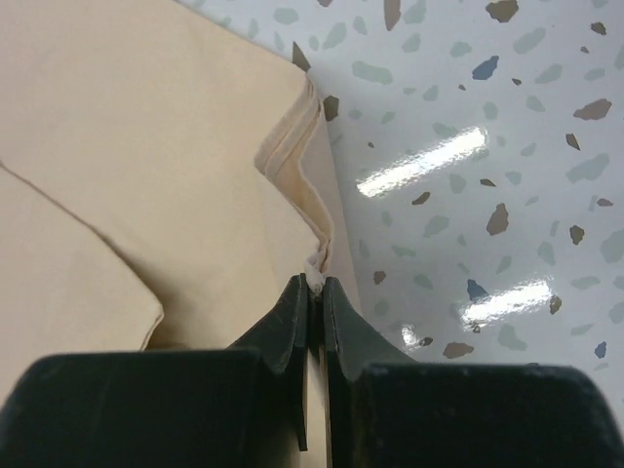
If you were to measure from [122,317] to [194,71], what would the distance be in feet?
0.700

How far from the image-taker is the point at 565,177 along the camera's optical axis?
0.250 metres

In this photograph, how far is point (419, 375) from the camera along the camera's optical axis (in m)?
0.033

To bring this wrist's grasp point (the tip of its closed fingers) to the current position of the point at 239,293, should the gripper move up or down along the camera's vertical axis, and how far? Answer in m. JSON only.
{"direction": "down", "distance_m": 0.026}

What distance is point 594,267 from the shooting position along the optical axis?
0.249 m

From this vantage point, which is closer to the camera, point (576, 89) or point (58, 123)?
point (576, 89)

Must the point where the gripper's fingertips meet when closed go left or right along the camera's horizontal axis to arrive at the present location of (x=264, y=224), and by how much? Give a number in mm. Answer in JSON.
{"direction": "left", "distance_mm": 41}

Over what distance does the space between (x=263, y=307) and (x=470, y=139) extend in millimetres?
198

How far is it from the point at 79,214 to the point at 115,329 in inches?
4.54

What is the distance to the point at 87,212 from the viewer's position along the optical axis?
0.351 meters

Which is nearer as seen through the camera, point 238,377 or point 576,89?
point 238,377

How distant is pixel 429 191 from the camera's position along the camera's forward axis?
0.896 ft

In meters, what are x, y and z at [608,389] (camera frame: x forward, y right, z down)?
(0.252, 0.192, 0.099)

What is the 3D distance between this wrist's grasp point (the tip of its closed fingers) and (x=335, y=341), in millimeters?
65

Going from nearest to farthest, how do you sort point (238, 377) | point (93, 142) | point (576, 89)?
point (238, 377)
point (576, 89)
point (93, 142)

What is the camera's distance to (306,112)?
0.275 m

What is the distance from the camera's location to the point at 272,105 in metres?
0.298

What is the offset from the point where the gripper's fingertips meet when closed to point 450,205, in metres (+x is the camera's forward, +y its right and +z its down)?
(0.121, 0.094, -0.042)

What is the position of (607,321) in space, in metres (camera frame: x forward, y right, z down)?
(0.249, 0.190, 0.053)

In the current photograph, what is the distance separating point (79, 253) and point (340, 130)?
26.7 cm

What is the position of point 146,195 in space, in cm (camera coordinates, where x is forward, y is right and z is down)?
(33.3, -15.1, -3.9)

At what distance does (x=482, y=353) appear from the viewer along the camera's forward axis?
0.889 feet

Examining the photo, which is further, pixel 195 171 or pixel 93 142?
pixel 93 142

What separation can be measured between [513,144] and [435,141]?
51mm

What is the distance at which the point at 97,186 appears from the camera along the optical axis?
1.138ft

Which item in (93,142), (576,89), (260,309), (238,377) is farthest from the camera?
(93,142)

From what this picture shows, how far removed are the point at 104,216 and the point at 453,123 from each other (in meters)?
0.306
